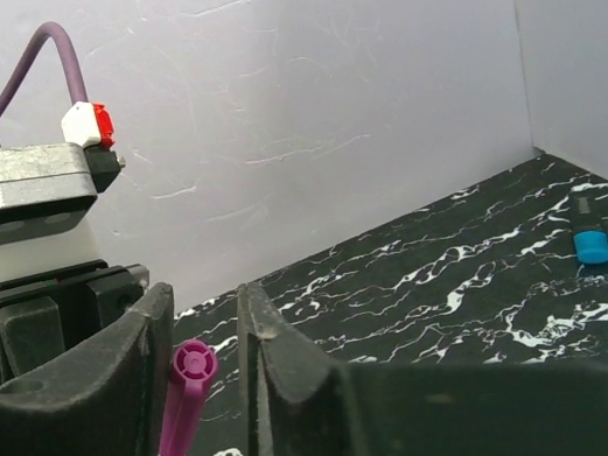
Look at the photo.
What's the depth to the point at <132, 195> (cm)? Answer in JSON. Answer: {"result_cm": 62.5}
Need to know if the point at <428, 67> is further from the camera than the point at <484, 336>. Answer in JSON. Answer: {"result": true}
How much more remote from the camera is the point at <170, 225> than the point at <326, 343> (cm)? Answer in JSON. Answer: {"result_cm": 11.5}
